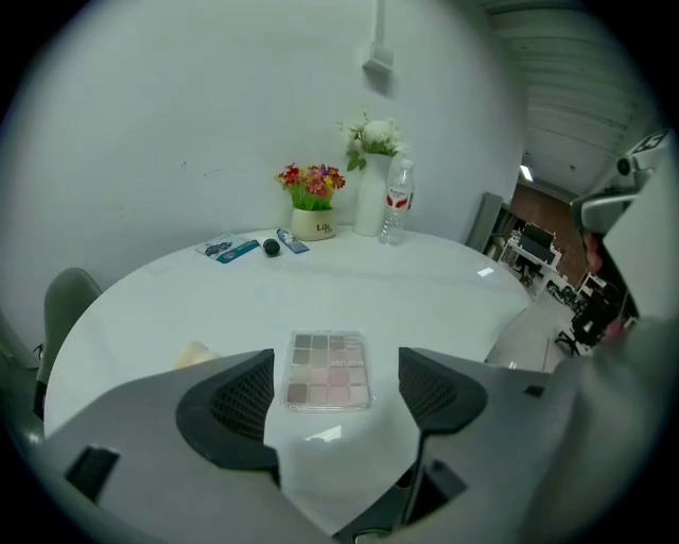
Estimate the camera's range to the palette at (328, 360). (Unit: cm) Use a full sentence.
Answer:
The palette at (328, 360) sits 16.2cm from the camera.
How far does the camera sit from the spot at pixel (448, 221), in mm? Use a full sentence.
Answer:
From the lens, the spot at pixel (448, 221) is about 814mm away.
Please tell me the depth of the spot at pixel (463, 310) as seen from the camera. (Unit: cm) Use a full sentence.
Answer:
Measured from the camera, the spot at pixel (463, 310) is 24.2cm away.
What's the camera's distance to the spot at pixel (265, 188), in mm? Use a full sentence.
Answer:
The z-distance from the camera to the spot at pixel (265, 188) is 394mm.
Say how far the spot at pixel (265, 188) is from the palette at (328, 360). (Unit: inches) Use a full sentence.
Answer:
Measured point to point, the spot at pixel (265, 188) and the palette at (328, 360) are 17.5in apart.
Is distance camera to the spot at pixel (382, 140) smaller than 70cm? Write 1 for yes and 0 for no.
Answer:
1
